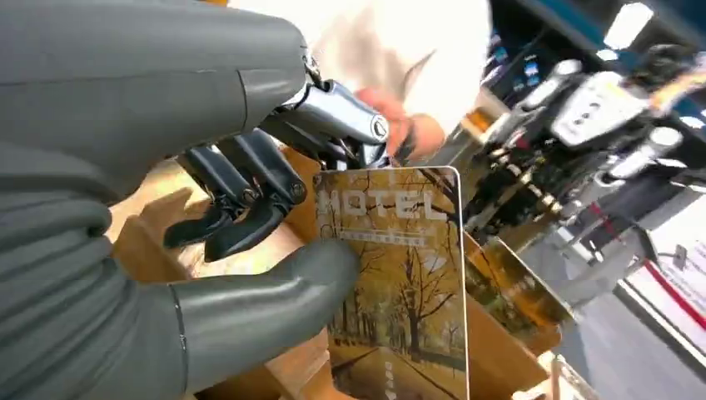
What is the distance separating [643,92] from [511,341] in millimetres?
2390

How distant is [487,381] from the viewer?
22.8 cm

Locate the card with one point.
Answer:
[391, 276]

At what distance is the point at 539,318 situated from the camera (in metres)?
0.203

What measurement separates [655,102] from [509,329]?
2.370m

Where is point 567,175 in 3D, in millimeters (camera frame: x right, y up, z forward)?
(1316, 165, 2194)

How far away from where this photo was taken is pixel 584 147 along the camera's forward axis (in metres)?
2.095

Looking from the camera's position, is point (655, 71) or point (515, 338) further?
point (655, 71)

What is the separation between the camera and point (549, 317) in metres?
0.200

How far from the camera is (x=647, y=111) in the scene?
1.931 meters

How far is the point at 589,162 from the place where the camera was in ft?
6.915

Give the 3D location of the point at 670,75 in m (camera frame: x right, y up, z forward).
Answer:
(1.673, 0.667, 1.881)

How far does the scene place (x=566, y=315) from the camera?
196 mm

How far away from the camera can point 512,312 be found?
0.211m

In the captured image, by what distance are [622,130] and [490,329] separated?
229.1cm

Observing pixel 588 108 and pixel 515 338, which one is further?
pixel 588 108
